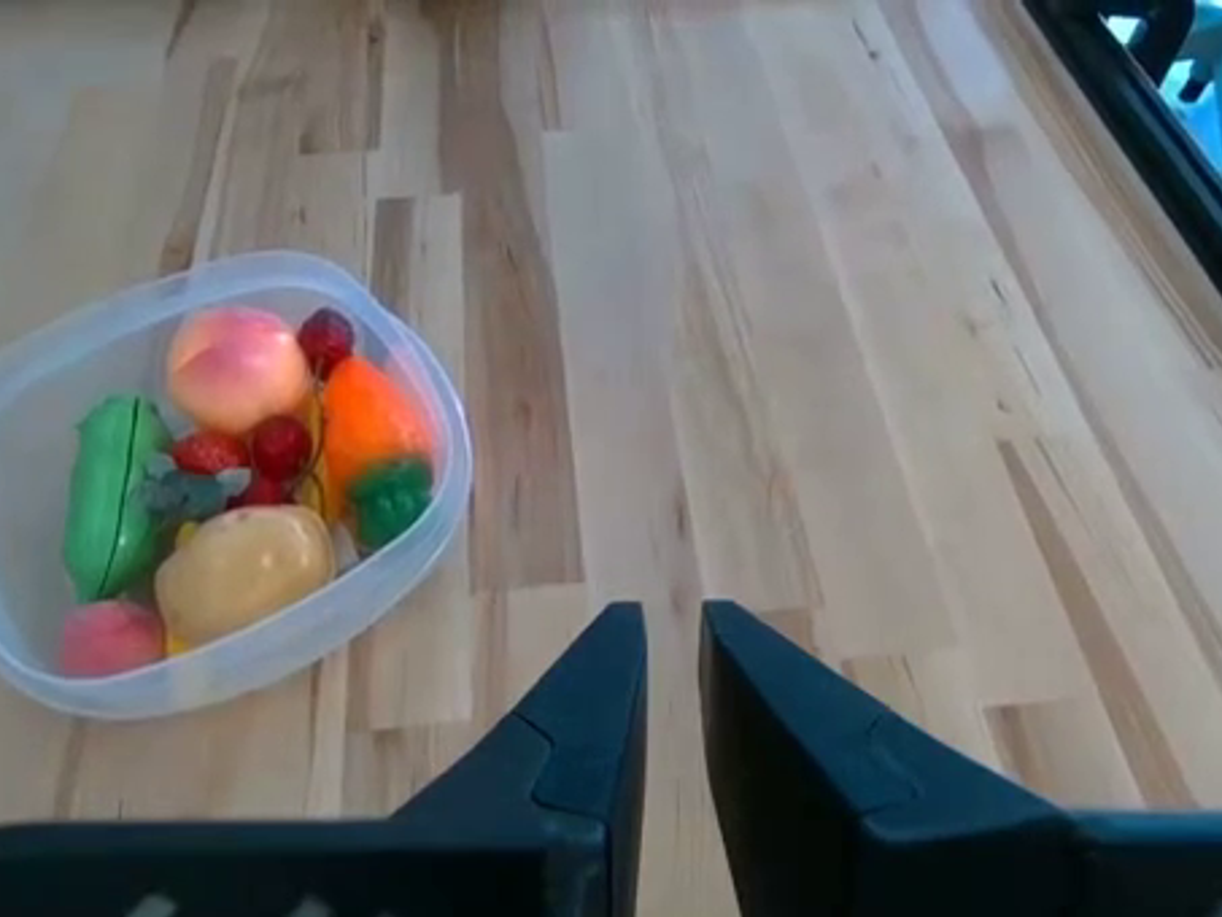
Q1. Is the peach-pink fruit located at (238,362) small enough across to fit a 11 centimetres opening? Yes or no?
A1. Yes

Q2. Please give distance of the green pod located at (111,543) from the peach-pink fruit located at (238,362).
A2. Approximately 8.0 centimetres

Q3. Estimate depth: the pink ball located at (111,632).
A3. Approximately 28.6 centimetres

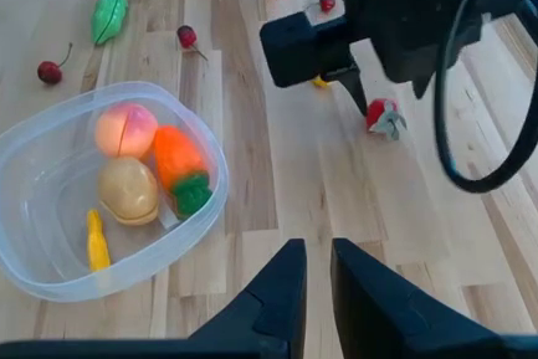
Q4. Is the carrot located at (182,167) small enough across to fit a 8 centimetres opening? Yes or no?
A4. Yes

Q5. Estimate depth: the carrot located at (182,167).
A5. Approximately 31.7 centimetres

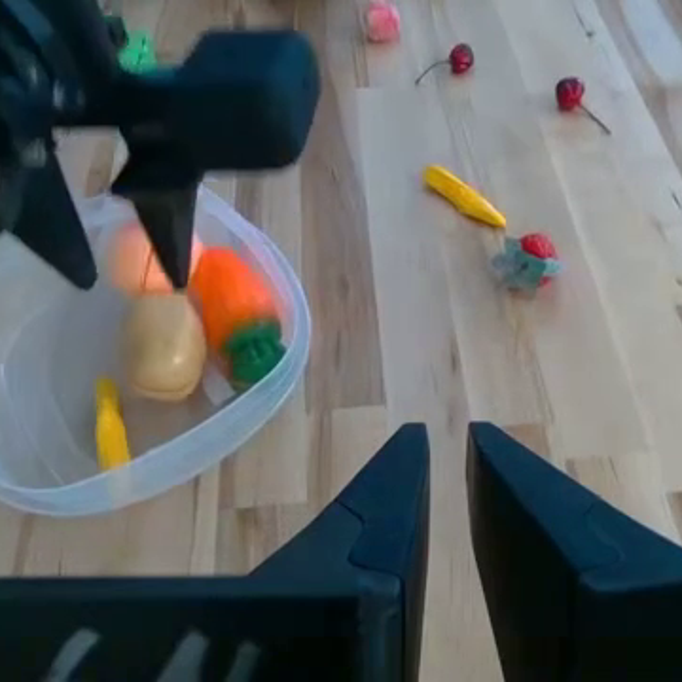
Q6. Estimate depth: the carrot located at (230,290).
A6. Approximately 32.7 centimetres

